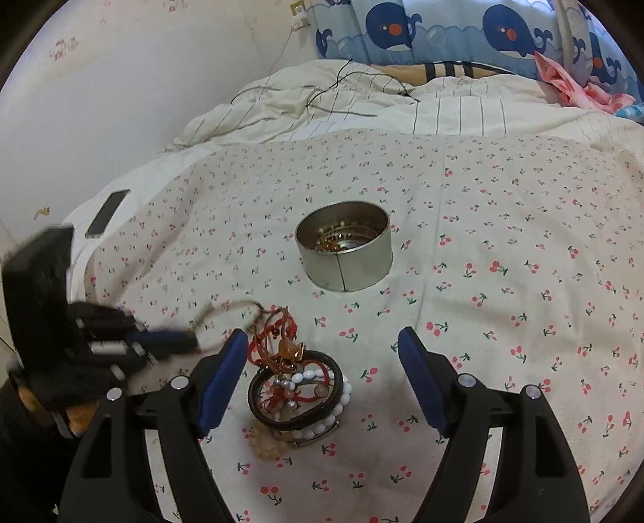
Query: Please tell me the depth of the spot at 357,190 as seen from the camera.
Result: 36.1cm.
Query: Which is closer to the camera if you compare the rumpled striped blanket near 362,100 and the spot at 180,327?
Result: The spot at 180,327.
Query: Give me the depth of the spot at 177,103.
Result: 61.8cm.
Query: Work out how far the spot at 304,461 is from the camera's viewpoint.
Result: 14.1cm.
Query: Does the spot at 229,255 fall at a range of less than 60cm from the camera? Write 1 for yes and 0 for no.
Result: 1
